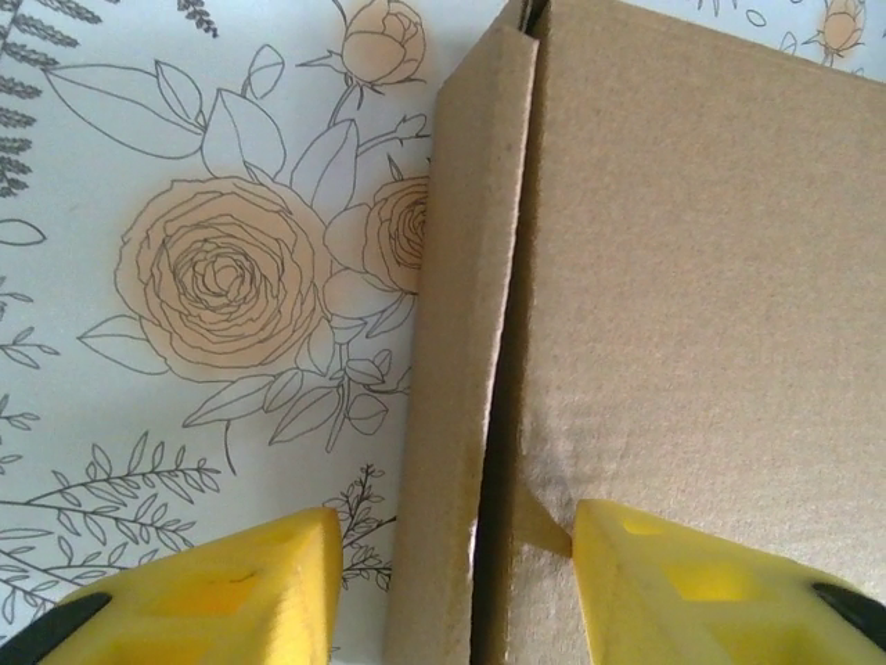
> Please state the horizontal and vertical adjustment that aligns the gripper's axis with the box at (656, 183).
3.7 cm to the right, then 5.3 cm up
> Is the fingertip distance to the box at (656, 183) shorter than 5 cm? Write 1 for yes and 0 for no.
0
